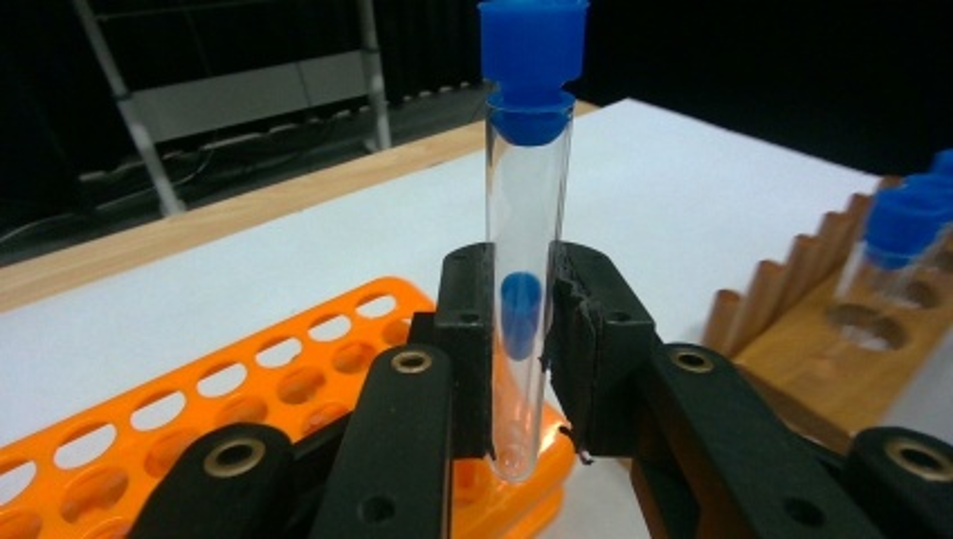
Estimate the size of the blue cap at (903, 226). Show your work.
Real size ≈ 2.3 cm
Endpoints: (890, 269), (914, 190)
Size in pixels = √((914 - 890)² + (269 - 190)²) = 83 px
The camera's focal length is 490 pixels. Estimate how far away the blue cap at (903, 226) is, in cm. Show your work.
Distance from the camera = focal length · real size / size in pixels = 490 · 2.3 / 83 = 13.6 cm
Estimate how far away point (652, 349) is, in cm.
7.4
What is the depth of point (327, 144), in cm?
198.8
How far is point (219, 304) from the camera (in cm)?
29.3
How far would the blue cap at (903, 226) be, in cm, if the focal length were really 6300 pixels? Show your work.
Distance from the camera = focal length · real size / size in pixels = 6300 · 2.3 / 83 = 174.6 cm
